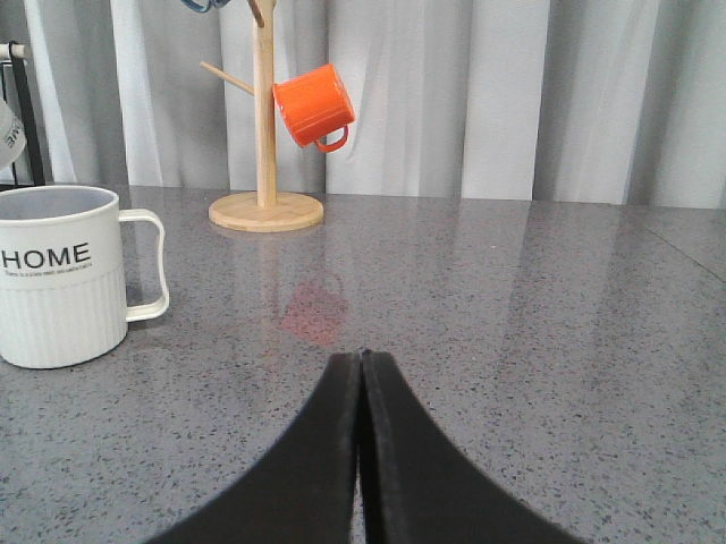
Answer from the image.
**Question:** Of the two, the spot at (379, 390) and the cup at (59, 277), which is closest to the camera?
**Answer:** The spot at (379, 390) sits closer.

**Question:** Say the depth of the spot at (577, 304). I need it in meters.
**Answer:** I'd say 0.463 meters.

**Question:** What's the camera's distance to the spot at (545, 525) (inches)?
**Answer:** 2.4 inches or so.

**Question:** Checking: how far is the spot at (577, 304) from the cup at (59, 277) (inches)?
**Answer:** I get 15.0 inches.

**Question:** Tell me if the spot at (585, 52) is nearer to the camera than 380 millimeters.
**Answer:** No.

